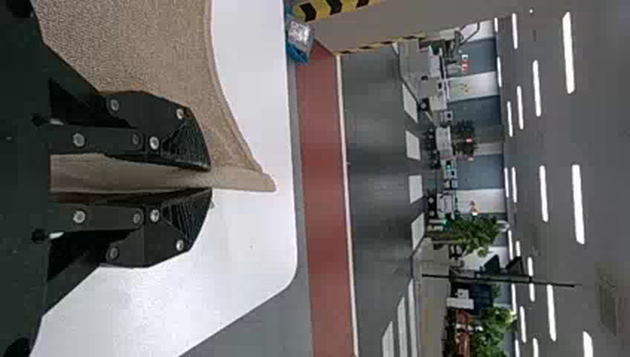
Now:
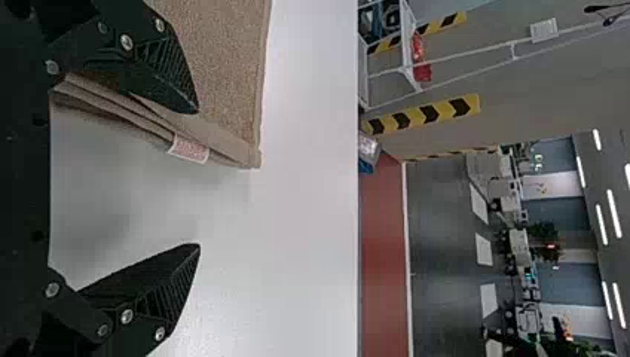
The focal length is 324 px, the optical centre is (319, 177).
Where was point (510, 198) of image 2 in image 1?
[437, 98]
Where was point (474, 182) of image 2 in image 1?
[406, 82]
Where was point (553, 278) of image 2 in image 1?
[468, 168]
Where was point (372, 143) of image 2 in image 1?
[304, 29]
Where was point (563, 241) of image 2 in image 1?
[479, 136]
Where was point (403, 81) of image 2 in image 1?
out of view
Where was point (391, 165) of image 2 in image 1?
[326, 58]
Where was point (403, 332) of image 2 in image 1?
[341, 213]
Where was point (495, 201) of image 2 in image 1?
[424, 101]
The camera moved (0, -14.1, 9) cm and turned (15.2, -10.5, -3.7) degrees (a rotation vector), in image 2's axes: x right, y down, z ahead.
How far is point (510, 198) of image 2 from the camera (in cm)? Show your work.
In image 1: (437, 98)
Lens distortion: small
With the camera's turn undone = (437, 98) rotated by (-15.2, 10.5, 3.7) degrees = (508, 193)
Parallax in y = 193 - 198 = -5 px, too small to triangulate
Estimated depth: about 792.8 cm
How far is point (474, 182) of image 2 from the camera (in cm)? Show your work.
In image 1: (406, 82)
Lens distortion: small
With the camera's turn undone = (406, 82) rotated by (-15.2, 10.5, 3.7) degrees = (472, 175)
Parallax in y = 175 - 182 = -7 px, too small to triangulate
Estimated depth: about 646.1 cm
